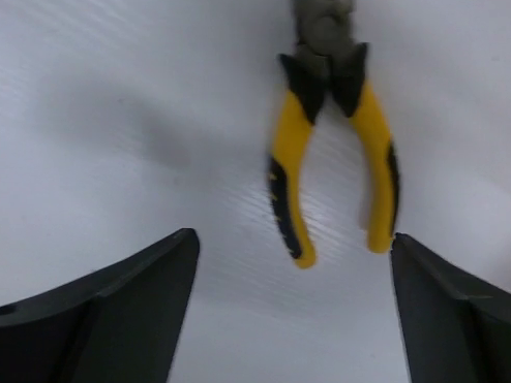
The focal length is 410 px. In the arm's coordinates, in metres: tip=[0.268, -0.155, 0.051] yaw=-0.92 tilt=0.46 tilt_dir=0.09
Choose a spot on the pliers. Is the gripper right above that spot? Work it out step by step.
Pliers: at (326, 64)
Spot straight below the gripper: (277, 206)
Gap right in the picture ≈ 0.018 m
Gap up in the picture ≈ 0.058 m
Picture right, in the arm's axes = (cos(yaw), sin(yaw)) = (cos(-0.92), sin(-0.92)) = (0.606, -0.796)
Picture up, in the arm's axes = (-sin(yaw), cos(yaw)) = (0.796, 0.606)
Move = gap right * picture right + gap up * picture up = 0.018 * (0.606, -0.796) + 0.058 * (0.796, 0.606) = (0.057, 0.021) m
Goal = tip + move = (0.268, -0.155) + (0.057, 0.021) = (0.325, -0.134) m
Distance to move = sqrt(0.057^2 + 0.021^2) = 0.061 m
Lined up (within 0.02 m)? 0.061 >= 0.02, so no
